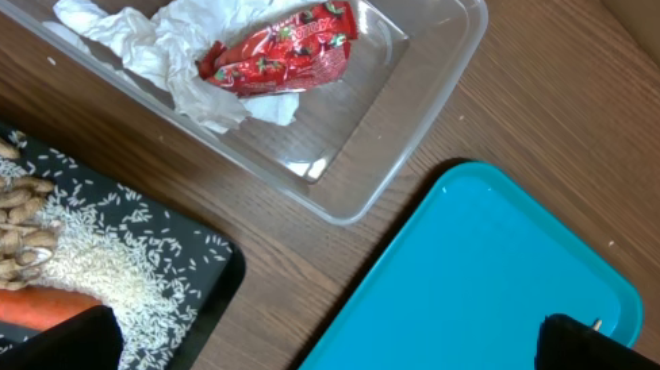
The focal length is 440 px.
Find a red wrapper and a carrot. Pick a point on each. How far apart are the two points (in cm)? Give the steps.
Red wrapper: at (291, 58), depth ≈ 30.8 cm
Carrot: at (35, 308), depth ≈ 32.0 cm
Gap across the image ≈ 26.2 cm
Depth gap = 32.0 - 30.8 = 1.2 cm
Distance = √(gap across the image² + depth gap²) = √(26.2² + 1.2²) = 26.2 cm
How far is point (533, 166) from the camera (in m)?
0.436
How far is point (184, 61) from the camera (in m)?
0.279
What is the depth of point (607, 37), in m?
0.440
